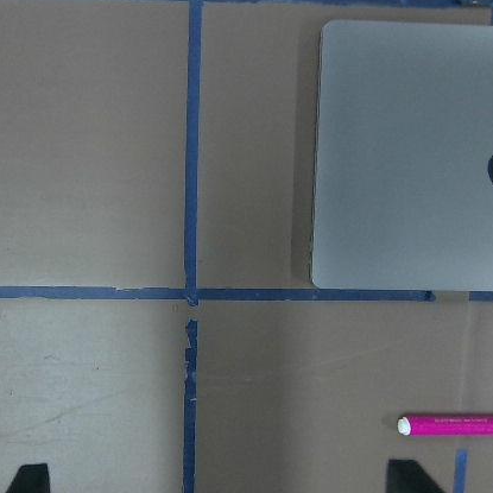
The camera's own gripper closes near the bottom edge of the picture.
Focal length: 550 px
Teleop check — nudging the hand 600 millimetres forward, would it still be short of the notebook? (Y/N)
N.

How far is the notebook from the tool's pointing line, up or down, in the wrist camera image?
123 millimetres up.

Which way is the notebook from the fingertips, left or right, and how far?
195 millimetres right.

